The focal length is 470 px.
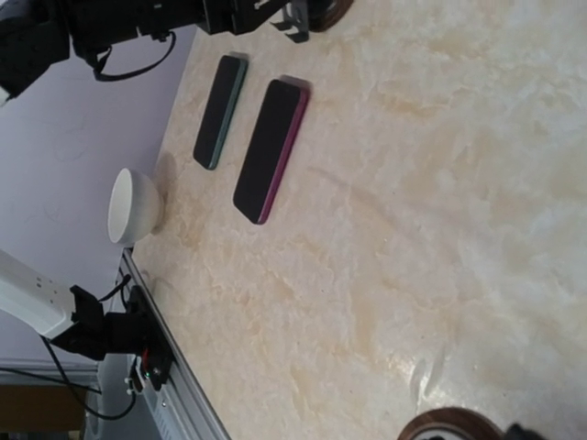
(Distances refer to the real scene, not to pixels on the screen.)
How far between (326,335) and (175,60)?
581 millimetres

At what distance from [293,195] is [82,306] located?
1.167ft

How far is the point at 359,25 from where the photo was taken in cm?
40.1

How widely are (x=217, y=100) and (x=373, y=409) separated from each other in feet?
1.40

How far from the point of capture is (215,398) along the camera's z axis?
1.686 feet

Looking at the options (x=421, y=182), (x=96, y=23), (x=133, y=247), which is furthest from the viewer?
(x=133, y=247)

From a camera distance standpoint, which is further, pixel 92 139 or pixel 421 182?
pixel 92 139

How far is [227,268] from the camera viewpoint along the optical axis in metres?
0.53

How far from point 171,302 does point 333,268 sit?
0.34 m

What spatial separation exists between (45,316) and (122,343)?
0.422 feet

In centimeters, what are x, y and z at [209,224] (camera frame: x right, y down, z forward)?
(-10.0, 0.5, 58.3)

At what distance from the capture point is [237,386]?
1.579ft

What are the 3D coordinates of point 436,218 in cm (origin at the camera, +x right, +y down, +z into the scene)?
(10.0, -0.1, 31.0)

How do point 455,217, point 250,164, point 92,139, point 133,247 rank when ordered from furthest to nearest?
point 133,247, point 92,139, point 250,164, point 455,217

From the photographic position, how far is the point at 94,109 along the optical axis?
29.04 inches

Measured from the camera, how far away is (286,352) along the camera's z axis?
42.2 cm

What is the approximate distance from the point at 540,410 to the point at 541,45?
8.50 inches

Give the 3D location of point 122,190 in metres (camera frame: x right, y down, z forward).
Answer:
(-0.272, -0.049, 0.740)

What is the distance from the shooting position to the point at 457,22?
313 mm

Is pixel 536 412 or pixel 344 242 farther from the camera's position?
pixel 344 242

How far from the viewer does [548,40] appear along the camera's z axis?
0.26 meters

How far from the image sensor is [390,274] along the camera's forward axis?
0.34 metres

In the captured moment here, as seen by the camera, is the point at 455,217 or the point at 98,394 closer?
the point at 455,217
